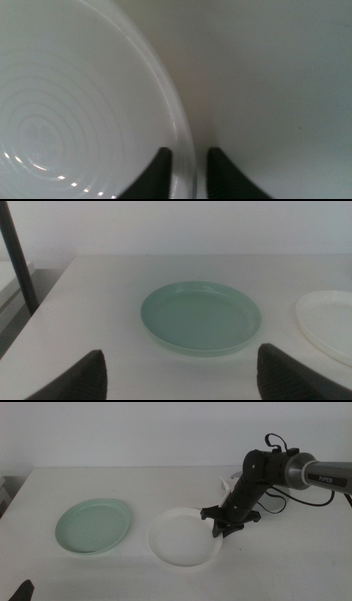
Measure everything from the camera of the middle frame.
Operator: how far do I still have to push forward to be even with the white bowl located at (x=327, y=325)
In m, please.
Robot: The white bowl located at (x=327, y=325): 0.253 m.
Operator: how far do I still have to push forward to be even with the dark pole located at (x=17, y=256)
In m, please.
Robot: The dark pole located at (x=17, y=256): 0.272 m.
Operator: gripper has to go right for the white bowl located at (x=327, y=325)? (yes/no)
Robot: Yes
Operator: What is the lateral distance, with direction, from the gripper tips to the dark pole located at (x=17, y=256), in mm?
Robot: Probably 240 mm to the left.
